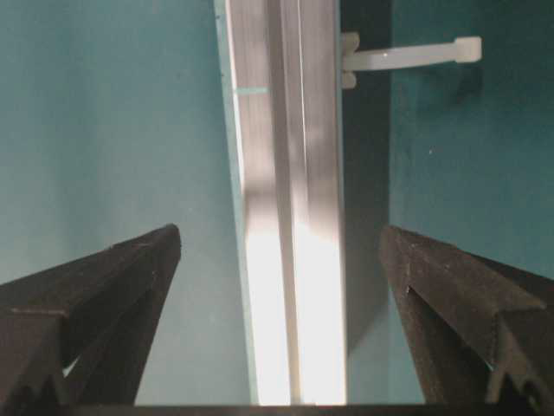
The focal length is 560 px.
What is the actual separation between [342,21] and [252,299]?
3.89 inches

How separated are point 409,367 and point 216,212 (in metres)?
0.108

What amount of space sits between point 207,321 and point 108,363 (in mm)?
126

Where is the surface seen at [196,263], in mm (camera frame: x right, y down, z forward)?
(-32, 20, 232)

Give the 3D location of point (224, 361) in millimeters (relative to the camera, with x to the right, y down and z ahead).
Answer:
(-22, 65, 250)

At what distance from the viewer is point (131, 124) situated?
0.690 ft

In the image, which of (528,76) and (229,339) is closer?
(528,76)

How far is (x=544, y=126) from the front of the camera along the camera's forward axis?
0.668 ft

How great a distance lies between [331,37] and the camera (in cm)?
15.2

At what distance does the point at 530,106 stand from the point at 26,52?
0.182m

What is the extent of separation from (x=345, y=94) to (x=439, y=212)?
0.059 meters

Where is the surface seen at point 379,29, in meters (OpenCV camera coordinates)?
(0.036, -0.064, 0.193)

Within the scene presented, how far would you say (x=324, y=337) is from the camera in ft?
0.599

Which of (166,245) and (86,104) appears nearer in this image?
(166,245)

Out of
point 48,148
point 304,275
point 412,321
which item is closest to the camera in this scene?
point 412,321

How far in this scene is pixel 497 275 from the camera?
10.4cm

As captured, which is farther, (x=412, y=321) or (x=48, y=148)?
(x=48, y=148)

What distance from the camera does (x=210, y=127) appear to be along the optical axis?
0.210m

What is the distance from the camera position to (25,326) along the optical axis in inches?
3.23

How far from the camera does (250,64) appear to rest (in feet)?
0.499

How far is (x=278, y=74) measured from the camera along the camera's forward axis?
0.511 ft

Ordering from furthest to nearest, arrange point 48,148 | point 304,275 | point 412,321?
1. point 48,148
2. point 304,275
3. point 412,321

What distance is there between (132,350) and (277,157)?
6.9 cm
